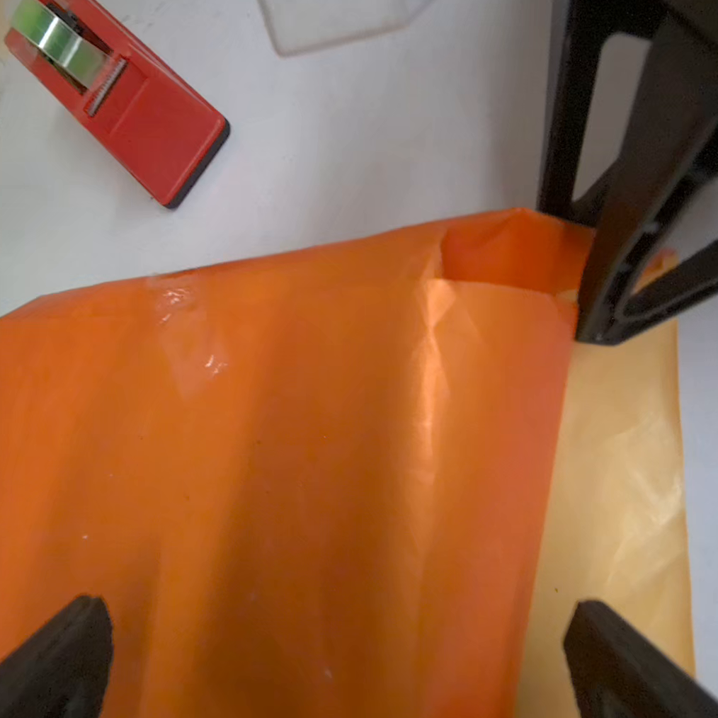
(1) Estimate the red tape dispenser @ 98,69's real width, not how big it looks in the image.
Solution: Somewhere near 5.0 cm.
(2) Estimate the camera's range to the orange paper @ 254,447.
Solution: About 12.6 cm from the camera.
